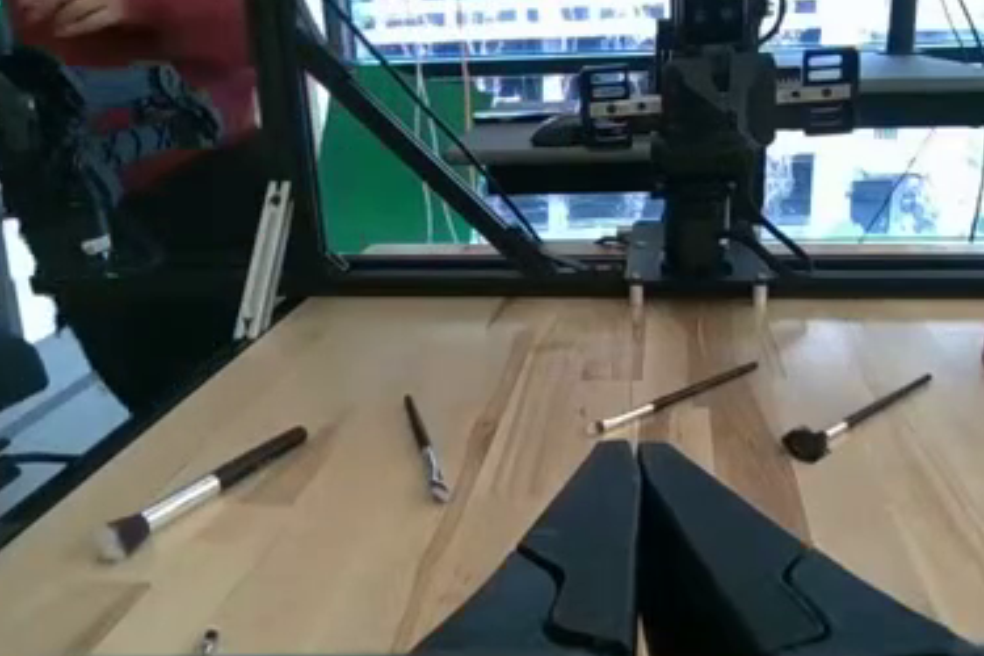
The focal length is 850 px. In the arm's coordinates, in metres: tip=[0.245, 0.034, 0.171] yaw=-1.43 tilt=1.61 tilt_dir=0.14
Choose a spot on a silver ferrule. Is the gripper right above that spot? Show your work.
Silver ferrule: pixel (184, 499)
Where the gripper would land: below the picture
Offset right in the picture: about -0.221 m
Offset up in the picture: about 0.297 m
Picture right, in the arm's axes = (cos(yaw), sin(yaw)) = (cos(-1.43), sin(-1.43)) = (0.140, -0.990)
Picture up, in the arm's axes = (-sin(yaw), cos(yaw)) = (0.990, 0.140)
Move = offset right * picture right + offset up * picture up = -0.221 * (0.140, -0.990) + 0.297 * (0.990, 0.140) = (0.263, 0.260) m
New position = tip + move = (0.245, 0.034) + (0.263, 0.260) = (0.508, 0.294) m
Distance to move = sqrt(0.263^2 + 0.260^2) = 0.370 m
Lined up (within 0.02 m)? 0.370 >= 0.02, so no
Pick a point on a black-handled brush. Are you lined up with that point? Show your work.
Black-handled brush: pixel (806, 444)
Where the gripper would land: below the picture
Offset right in the picture: about 0.119 m
Offset up in the picture: about 0.349 m
Picture right, in the arm's axes = (cos(yaw), sin(yaw)) = (cos(-1.43), sin(-1.43)) = (0.140, -0.990)
Picture up, in the arm's axes = (-sin(yaw), cos(yaw)) = (0.990, 0.140)
Move = offset right * picture right + offset up * picture up = 0.119 * (0.140, -0.990) + 0.349 * (0.990, 0.140) = (0.362, -0.069) m
New position = tip + move = (0.245, 0.034) + (0.362, -0.069) = (0.607, -0.035) m
Distance to move = sqrt(0.362^2 + (-0.069)^2) = 0.369 m
Lined up (within 0.02 m)? 0.369 >= 0.02, so no
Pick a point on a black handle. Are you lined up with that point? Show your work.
Black handle: pixel (289, 442)
Where the gripper would land: below the picture
Offset right in the picture: about -0.185 m
Offset up in the picture: about 0.363 m
Picture right, in the arm's axes = (cos(yaw), sin(yaw)) = (cos(-1.43), sin(-1.43)) = (0.140, -0.990)
Picture up, in the arm's axes = (-sin(yaw), cos(yaw)) = (0.990, 0.140)
Move = offset right * picture right + offset up * picture up = -0.185 * (0.140, -0.990) + 0.363 * (0.990, 0.140) = (0.333, 0.234) m
New position = tip + move = (0.245, 0.034) + (0.333, 0.234) = (0.578, 0.268) m
Distance to move = sqrt(0.333^2 + 0.234^2) = 0.407 m
Lined up (within 0.02 m)? 0.407 >= 0.02, so no
